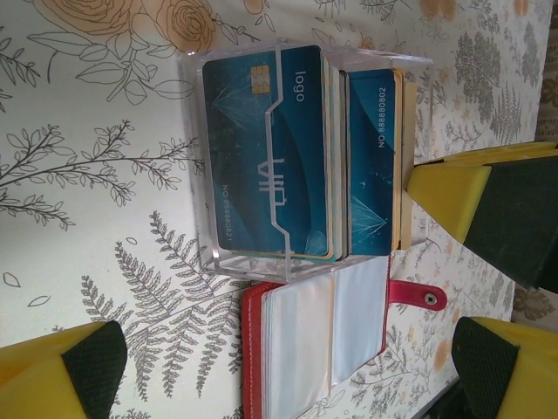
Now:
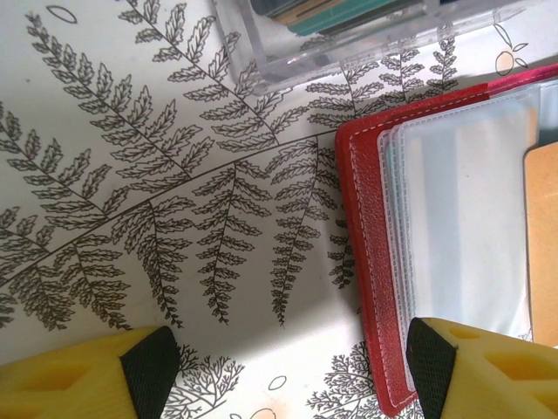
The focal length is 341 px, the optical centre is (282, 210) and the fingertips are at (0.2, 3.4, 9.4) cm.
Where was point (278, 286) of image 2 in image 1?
[201, 373]
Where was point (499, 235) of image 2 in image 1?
[314, 341]
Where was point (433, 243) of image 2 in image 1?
[282, 347]
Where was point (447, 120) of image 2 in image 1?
[294, 287]
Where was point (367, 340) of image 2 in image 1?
[244, 404]
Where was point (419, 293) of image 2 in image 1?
[274, 375]
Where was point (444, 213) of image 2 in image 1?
[289, 331]
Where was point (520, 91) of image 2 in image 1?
[328, 272]
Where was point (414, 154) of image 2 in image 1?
[277, 303]
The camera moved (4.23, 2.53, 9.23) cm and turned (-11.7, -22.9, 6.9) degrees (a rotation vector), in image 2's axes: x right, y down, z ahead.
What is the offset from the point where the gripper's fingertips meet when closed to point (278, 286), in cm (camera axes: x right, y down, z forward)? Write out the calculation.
Match in image 1: (201, 373)
Lens distortion: small
With the camera's turn undone = (201, 373) rotated by (11.7, 22.9, -6.9) degrees = (355, 293)
Disparity in x = 355 - 278 = 77 px
Pixels from centre = 355 - 282 = 73 px
Depth = (focal length · move right - pixels from centre · move ahead) / disparity = (341 · 4.23 - 73 · 9.23) / 77 = (1442.43 - 673.79) / 77 = 768.64 / 77 = 10.0 cm
Right of the camera = (x - centre x) · depth / focal length = (278 - 282) · 10.0 / 341 = -0.1 cm
Down from the camera = (y - centre y) · depth / focal length = (286 - 210) · 10.0 / 341 = 2.2 cm
From the fingertips = (right, down, depth) - fingertips = (-0.1, 2.2, 10.0) - (0.2, 3.4, 9.4) = (-0.3, -1.2, 0.6) cm
Is that point where the fingertips would close? maybe
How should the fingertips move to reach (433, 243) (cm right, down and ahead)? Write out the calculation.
Match in image 1: (282, 347)
Lens distortion: small
With the camera's turn undone = (282, 347) rotated by (11.7, 22.9, -6.9) degrees = (435, 270)
Disparity in y = 270 - 243 = 27 px
Pixels from centre = 270 - 210 = 60 px
Depth = (focal length · move down - pixels from centre · move ahead) / disparity = (341 · 2.53 - 60 · 9.23) / 27 = (862.73 - 553.8) / 27 = 308.93 / 27 = 11.4 cm
Right of the camera = (x - centre x) · depth / focal length = (433 - 282) · 11.4 / 341 = 5.0 cm
Down from the camera = (y - centre y) · depth / focal length = (243 - 210) · 11.4 / 341 = 1.1 cm
From the fingertips = (right, down, depth) - fingertips = (5.0, 1.1, 11.4) - (0.2, 3.4, 9.4) = (4.8, -2.3, 2.0) cm
Is that point where the fingertips would close? no
